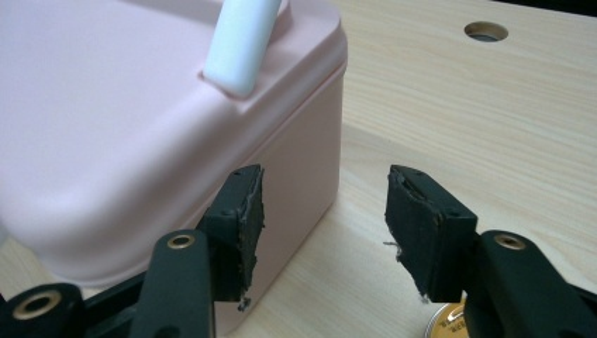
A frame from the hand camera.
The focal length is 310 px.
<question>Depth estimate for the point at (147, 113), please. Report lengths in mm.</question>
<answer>108 mm</answer>
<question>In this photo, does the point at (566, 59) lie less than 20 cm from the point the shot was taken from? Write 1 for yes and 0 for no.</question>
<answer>0</answer>
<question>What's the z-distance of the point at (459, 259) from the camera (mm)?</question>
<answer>72 mm</answer>
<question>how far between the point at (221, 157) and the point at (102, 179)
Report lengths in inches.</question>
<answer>1.6 in</answer>
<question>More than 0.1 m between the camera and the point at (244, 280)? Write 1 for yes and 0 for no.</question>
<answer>0</answer>
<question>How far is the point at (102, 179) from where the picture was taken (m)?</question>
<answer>0.091 m</answer>
